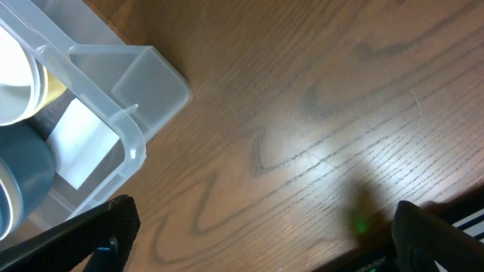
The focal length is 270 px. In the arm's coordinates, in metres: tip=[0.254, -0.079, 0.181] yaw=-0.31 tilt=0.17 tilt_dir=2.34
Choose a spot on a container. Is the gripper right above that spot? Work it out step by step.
Container: pixel (118, 75)
Where the gripper would land: (290, 92)
Error right in the picture ≈ -0.190 m
Error up in the picture ≈ 0.012 m
Picture right, in the arm's axes = (cos(yaw), sin(yaw)) = (cos(-0.31), sin(-0.31)) = (0.952, -0.305)
Picture up, in the arm's axes = (-sin(yaw), cos(yaw)) = (0.305, 0.952)
Move = error right * picture right + error up * picture up = -0.190 * (0.952, -0.305) + 0.012 * (0.305, 0.952) = (-0.177, 0.069) m
Goal = tip + move = (0.254, -0.079) + (-0.177, 0.069) = (0.077, -0.010) m
Length of the move = sqrt((-0.177)^2 + 0.069^2) = 0.190 m
Lined up (within 0.02 m)? 0.190 >= 0.02, so no
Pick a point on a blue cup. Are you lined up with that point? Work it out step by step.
Blue cup: pixel (26, 157)
Where the gripper would land: (290, 92)
Error right in the picture ≈ -0.289 m
Error up in the picture ≈ -0.075 m
Picture right, in the arm's axes = (cos(yaw), sin(yaw)) = (cos(-0.31), sin(-0.31)) = (0.952, -0.305)
Picture up, in the arm's axes = (-sin(yaw), cos(yaw)) = (0.305, 0.952)
Move = error right * picture right + error up * picture up = -0.289 * (0.952, -0.305) + (-0.075) * (0.305, 0.952) = (-0.298, 0.017) m
Goal = tip + move = (0.254, -0.079) + (-0.298, 0.017) = (-0.044, -0.062) m
Length of the move = sqrt((-0.298)^2 + 0.017^2) = 0.298 m
Lined up (within 0.02 m)? 0.298 >= 0.02, so no
